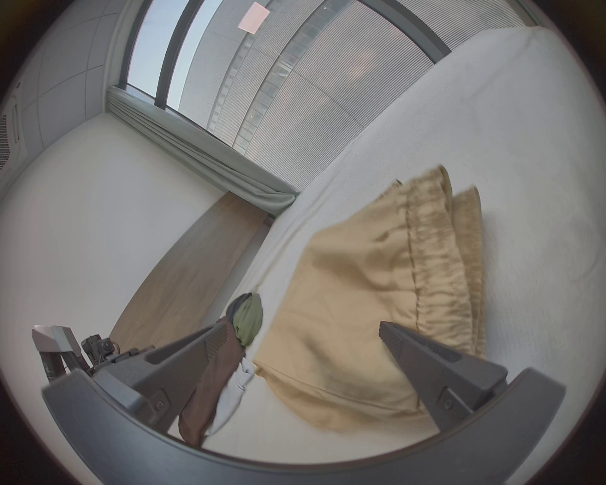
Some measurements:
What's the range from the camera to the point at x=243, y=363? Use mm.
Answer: 284
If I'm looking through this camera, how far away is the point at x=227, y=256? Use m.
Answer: 1.008
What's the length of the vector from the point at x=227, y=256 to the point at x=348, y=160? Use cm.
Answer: 88.8
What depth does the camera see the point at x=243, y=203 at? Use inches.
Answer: 49.8
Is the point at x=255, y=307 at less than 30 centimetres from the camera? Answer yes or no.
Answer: no
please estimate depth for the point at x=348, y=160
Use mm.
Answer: 586
